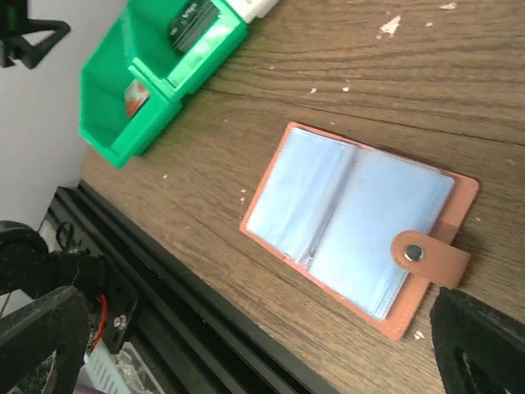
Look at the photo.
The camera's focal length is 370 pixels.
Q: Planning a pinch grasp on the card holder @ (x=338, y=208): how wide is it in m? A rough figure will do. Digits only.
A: 0.10
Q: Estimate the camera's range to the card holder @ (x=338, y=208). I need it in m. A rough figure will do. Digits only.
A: 0.26
